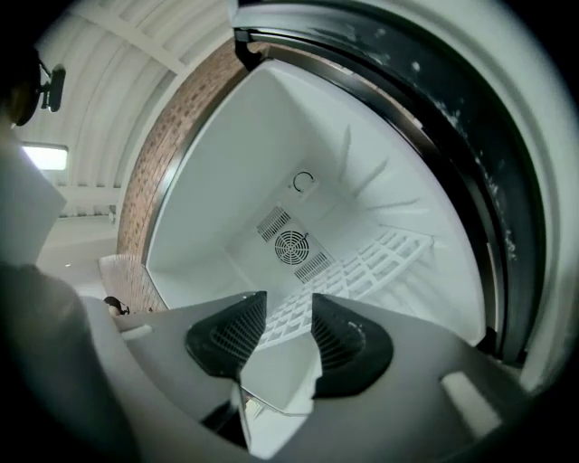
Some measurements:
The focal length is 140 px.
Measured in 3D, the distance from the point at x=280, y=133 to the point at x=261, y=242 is 10in.
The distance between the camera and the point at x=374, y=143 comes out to 3in.
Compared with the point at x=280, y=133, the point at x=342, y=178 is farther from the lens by 2in.
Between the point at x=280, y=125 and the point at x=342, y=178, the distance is 5in.
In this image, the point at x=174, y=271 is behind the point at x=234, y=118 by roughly 4in.
